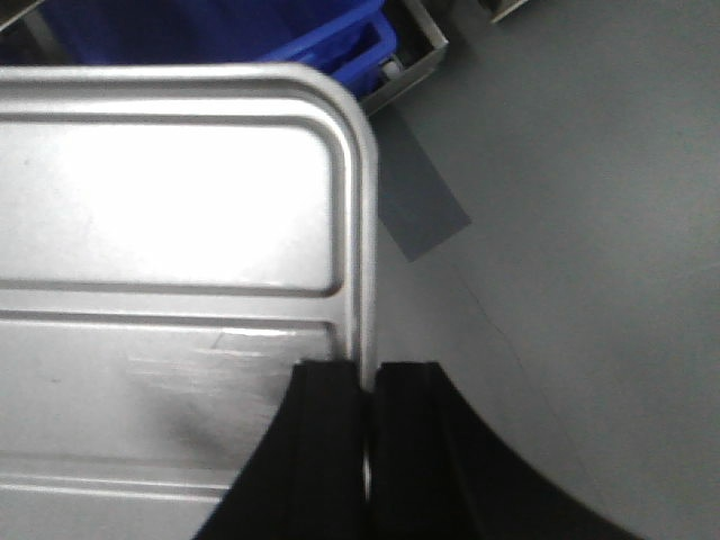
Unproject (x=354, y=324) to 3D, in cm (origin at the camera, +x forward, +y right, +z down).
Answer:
(12.0, -0.1, 1.6)

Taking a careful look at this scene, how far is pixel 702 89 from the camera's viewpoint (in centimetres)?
99.5

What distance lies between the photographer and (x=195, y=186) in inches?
4.54

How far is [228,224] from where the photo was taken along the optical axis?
0.117m

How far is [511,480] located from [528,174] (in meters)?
0.984

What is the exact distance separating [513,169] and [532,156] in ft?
0.133

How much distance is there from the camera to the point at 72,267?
0.397 feet

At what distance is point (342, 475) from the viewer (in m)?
0.078

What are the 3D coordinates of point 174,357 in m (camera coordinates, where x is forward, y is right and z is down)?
(0.124, -0.041, 0.023)

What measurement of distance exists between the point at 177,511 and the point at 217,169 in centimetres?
8.9

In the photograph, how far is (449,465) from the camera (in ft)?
0.265

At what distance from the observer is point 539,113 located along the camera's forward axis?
100.2 cm

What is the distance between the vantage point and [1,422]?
137mm

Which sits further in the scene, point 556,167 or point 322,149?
point 556,167

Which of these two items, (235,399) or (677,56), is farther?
(677,56)

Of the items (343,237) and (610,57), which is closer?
(343,237)

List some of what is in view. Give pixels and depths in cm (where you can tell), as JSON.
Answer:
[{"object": "tray", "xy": [169, 224], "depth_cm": 11.7}, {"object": "grey floor", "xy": [564, 224]}]

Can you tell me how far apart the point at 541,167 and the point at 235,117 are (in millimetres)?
960
